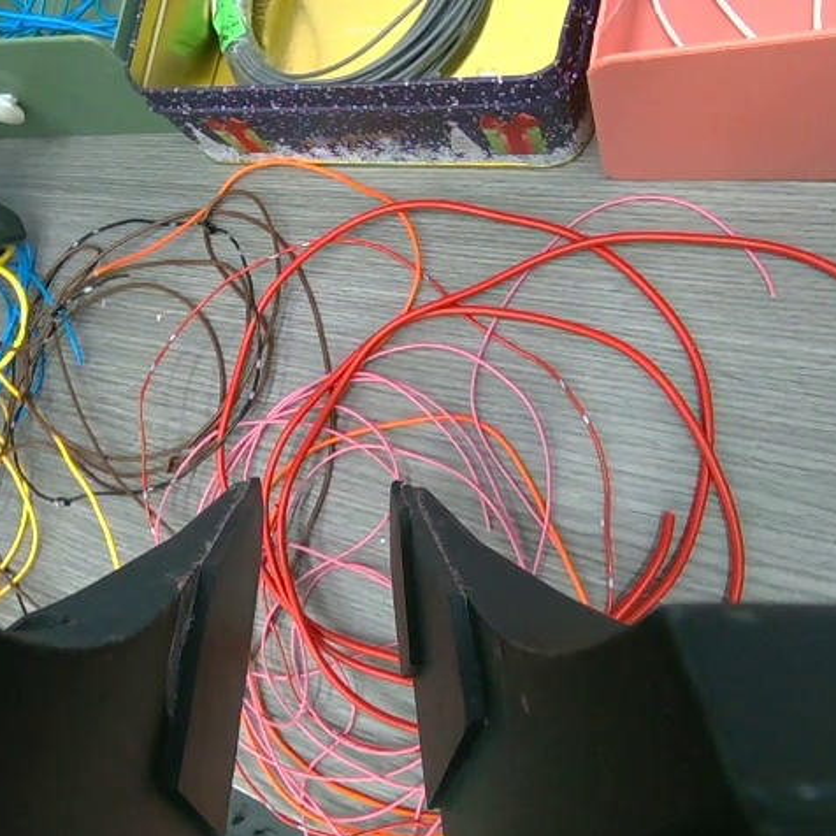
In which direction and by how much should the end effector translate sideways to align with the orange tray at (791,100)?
119 mm to the right, roughly.
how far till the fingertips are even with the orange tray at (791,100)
It's 95 mm.
